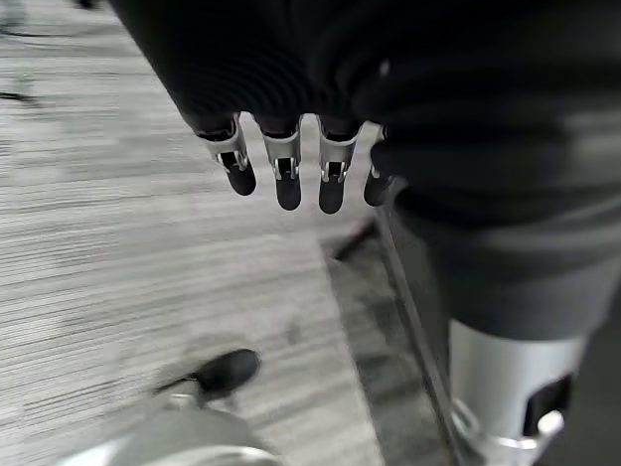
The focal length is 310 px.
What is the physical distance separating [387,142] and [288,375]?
54.4 centimetres

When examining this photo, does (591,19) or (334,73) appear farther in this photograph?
(334,73)

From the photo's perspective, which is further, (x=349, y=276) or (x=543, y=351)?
(x=349, y=276)

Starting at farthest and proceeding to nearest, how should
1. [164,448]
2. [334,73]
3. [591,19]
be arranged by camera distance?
1. [164,448]
2. [334,73]
3. [591,19]

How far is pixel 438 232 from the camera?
2.58 inches

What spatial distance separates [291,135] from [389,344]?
56.0 centimetres

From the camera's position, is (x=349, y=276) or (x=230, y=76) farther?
(x=349, y=276)

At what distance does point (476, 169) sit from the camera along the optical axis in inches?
2.08

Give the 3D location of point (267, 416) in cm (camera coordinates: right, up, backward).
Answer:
(-7.2, -30.9, -50.7)

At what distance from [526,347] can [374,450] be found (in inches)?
23.03

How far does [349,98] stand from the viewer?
70 mm

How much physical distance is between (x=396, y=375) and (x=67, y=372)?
1.822 ft

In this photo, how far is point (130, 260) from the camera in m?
0.544

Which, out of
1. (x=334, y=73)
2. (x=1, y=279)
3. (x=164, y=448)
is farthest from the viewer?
(x=1, y=279)

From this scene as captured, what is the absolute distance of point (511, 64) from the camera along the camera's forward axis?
0.142ft

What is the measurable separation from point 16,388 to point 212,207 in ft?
1.325

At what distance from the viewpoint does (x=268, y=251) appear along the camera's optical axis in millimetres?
607

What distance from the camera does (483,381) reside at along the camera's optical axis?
0.086m

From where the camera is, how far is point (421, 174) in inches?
2.51

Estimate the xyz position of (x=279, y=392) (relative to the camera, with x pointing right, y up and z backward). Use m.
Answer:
(-0.053, -0.277, -0.524)

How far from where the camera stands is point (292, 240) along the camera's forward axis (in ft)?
2.064

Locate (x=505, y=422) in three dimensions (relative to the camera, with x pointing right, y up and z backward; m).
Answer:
(0.061, -0.059, -0.093)

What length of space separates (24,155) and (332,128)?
2.272ft
